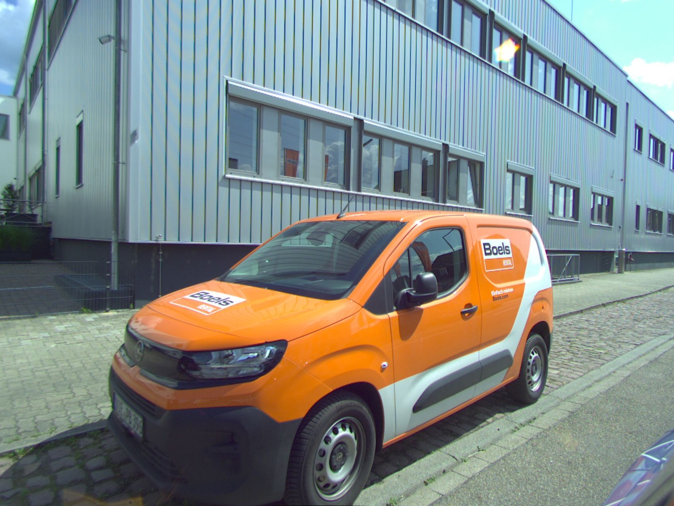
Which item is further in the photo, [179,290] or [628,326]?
[628,326]

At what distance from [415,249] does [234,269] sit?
5.39 feet

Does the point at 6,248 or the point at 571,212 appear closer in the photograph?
the point at 6,248

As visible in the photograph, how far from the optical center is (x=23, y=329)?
18.3 ft

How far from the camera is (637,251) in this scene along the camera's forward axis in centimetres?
2775

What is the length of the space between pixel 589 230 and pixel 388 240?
71.3ft

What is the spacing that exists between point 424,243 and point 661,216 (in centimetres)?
3653

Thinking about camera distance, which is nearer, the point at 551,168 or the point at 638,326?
the point at 638,326

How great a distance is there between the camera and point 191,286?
10.6 feet

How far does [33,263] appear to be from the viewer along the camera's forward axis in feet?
45.3

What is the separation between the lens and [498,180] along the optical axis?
15.0 metres

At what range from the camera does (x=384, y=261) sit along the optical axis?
2.76 metres

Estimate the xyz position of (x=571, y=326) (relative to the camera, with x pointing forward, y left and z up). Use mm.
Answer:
(8522, -4654, -1396)

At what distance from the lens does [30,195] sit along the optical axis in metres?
21.1

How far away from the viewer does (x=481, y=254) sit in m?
3.52

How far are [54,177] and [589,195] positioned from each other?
22938 millimetres

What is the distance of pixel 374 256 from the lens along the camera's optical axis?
2.73 meters

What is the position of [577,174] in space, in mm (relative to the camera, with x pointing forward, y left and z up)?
(19785, -11077, 3489)

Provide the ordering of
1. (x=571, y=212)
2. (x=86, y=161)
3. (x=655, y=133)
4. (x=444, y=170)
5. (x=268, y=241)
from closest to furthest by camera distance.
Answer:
(x=268, y=241) → (x=86, y=161) → (x=444, y=170) → (x=571, y=212) → (x=655, y=133)

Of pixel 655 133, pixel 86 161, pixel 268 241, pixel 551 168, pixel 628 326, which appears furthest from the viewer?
pixel 655 133

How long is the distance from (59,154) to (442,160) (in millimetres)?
12200

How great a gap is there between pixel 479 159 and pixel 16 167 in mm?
29375

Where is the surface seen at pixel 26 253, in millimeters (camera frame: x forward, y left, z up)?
(13533, 10363, -17)
